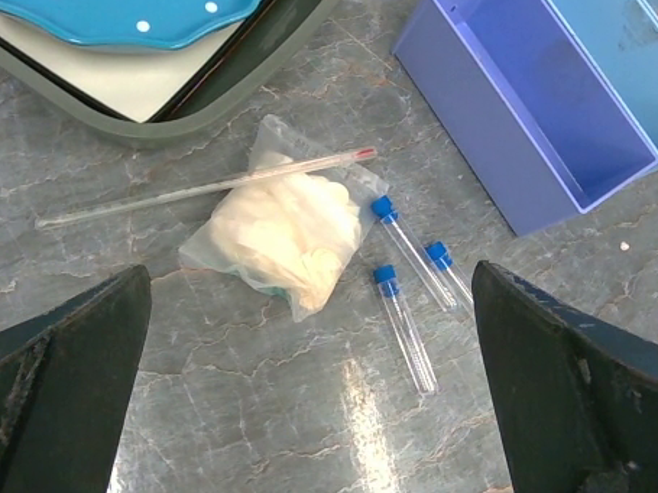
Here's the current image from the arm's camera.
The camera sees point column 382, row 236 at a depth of 0.375 metres.
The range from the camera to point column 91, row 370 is 0.111 metres.
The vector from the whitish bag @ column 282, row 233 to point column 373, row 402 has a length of 0.117 metres.
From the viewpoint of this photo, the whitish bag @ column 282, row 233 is 0.326 metres away.
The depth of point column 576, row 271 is 0.406 metres.
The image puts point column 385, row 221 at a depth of 0.369 metres.
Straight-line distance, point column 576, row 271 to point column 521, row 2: 0.191 metres.
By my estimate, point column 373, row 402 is 0.349 metres from the camera.
